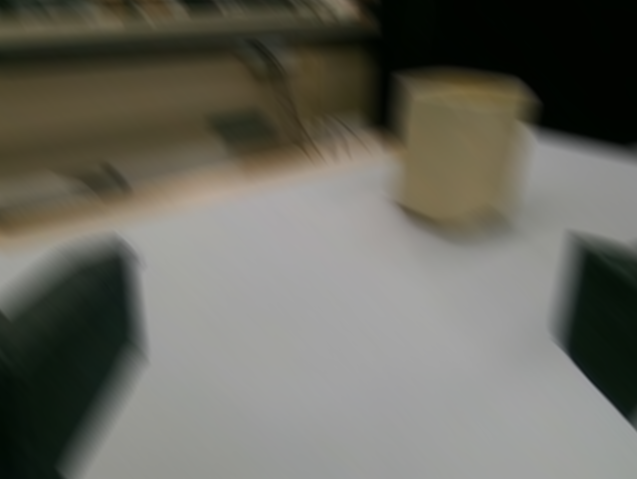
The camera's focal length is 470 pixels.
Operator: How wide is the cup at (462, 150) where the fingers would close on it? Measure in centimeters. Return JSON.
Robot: {"value_cm": 9.8}
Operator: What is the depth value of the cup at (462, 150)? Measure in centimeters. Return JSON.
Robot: {"value_cm": 34.7}
